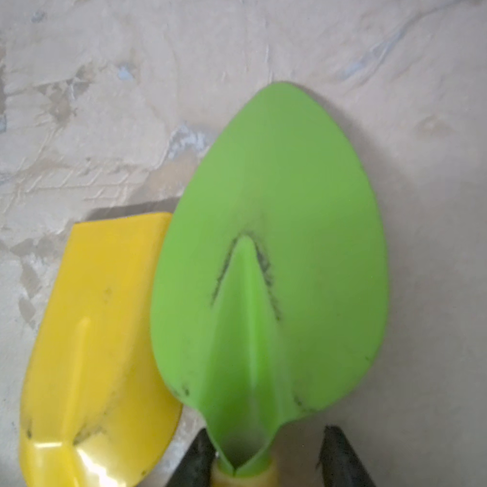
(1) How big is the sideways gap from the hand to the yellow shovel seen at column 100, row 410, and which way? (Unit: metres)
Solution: 0.049m to the left.
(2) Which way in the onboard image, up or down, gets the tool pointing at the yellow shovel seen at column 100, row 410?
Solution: Up.
